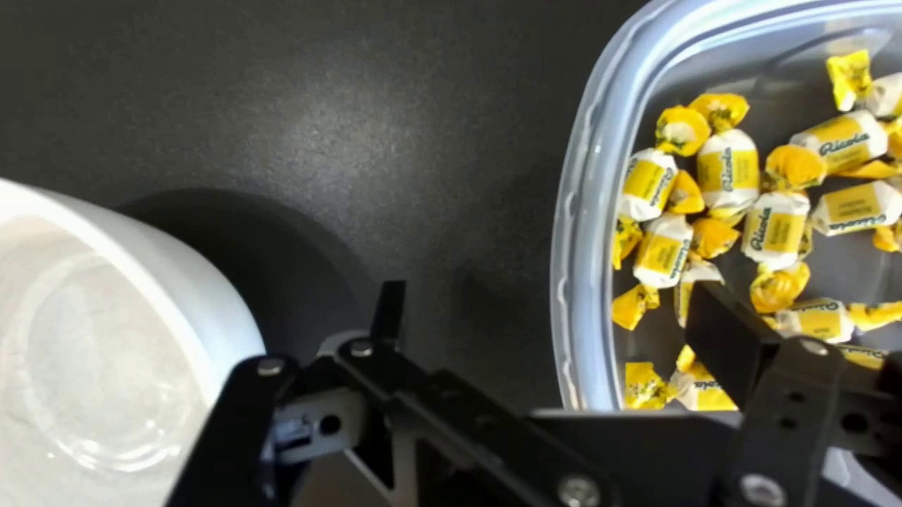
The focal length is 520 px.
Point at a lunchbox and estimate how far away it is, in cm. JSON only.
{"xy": [581, 232], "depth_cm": 16.5}
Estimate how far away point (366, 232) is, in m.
0.21
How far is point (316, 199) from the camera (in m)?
0.21
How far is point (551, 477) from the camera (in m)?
0.07
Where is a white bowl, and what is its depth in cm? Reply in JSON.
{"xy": [204, 293], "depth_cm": 15.2}
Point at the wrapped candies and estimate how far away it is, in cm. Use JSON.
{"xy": [729, 168], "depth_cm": 18.6}
